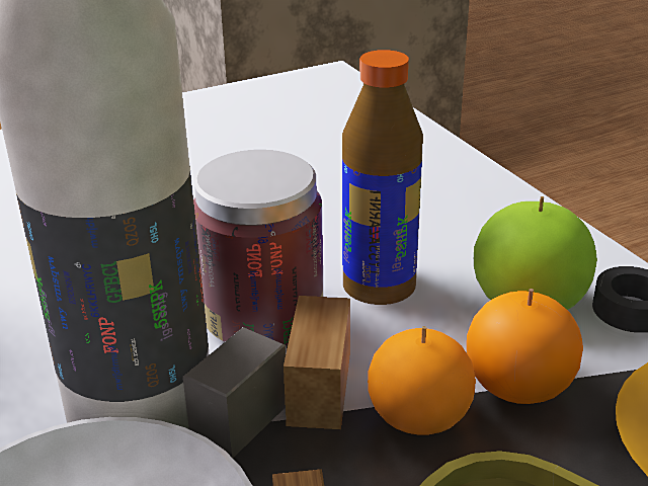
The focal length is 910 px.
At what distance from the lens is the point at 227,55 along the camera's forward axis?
1779 millimetres

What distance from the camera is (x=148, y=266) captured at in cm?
45.2

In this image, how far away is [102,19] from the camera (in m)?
0.39

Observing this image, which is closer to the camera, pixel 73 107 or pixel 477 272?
pixel 73 107

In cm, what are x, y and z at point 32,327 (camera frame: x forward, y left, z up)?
(61.4, 19.7, -5.7)

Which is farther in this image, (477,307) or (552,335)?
(477,307)

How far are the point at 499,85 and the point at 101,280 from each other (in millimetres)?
2493

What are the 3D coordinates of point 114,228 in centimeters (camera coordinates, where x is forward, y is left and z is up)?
(43.4, 10.0, 0.7)

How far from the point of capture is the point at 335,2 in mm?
1835

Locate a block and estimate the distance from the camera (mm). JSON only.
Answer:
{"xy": [317, 362], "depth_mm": 507}

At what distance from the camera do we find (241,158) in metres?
0.58

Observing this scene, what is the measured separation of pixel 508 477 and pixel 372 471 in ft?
0.24

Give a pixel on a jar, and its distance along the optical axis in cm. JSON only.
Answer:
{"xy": [257, 241], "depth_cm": 53.9}

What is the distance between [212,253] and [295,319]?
66 mm

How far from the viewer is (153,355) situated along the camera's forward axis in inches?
18.90

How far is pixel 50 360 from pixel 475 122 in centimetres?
212.5

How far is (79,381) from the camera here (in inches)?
19.22

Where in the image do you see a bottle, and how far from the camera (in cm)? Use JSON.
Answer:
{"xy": [381, 184], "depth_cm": 58.0}

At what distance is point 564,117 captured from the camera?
259.2 cm

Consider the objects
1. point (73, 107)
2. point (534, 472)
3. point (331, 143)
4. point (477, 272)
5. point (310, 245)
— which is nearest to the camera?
point (73, 107)
